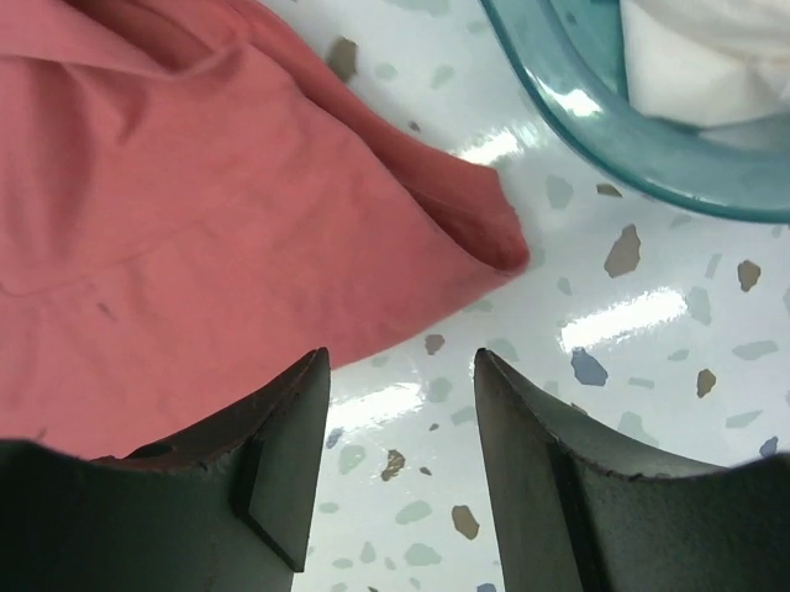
(1) Does the hand's line of travel pass the cloth at (x=215, y=216) at a distance of 0.04 m or less?
Solution: no
(2) How much further along its pointing direction must the tool tip go to reach the level of the cloth at (x=215, y=216) in m?
Solution: I'd say 0.103 m.
